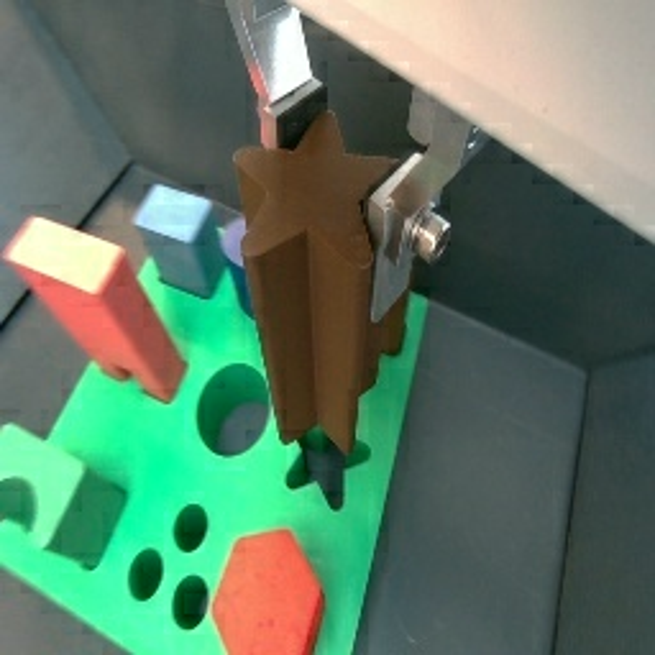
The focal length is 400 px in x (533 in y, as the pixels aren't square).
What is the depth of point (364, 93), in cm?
27.2
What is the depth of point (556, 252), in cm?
27.7
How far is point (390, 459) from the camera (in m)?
0.256
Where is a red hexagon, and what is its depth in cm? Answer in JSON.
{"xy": [267, 597], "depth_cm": 18.2}
